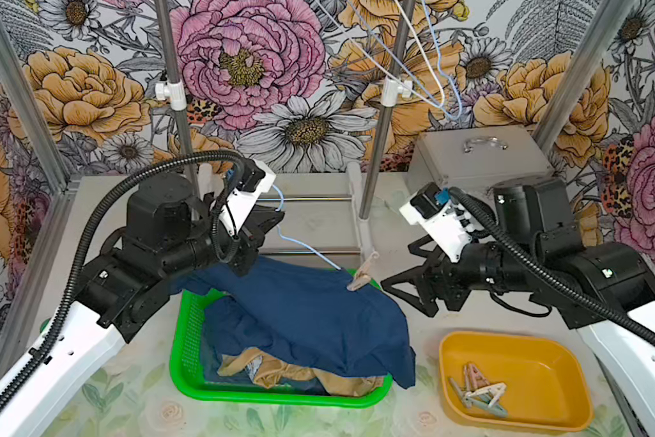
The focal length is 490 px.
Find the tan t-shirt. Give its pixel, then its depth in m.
(265, 372), 0.804 m
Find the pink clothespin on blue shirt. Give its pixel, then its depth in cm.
(475, 378), 88.7 cm
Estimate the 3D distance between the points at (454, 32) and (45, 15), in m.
0.81
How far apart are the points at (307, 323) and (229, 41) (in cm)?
59.4
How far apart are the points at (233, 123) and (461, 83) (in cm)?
52.1
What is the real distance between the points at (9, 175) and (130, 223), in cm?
68.8
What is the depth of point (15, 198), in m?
1.07
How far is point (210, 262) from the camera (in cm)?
58.6
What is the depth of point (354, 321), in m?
0.76
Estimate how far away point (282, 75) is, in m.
1.06
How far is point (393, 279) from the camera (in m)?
0.62
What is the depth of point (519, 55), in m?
1.03
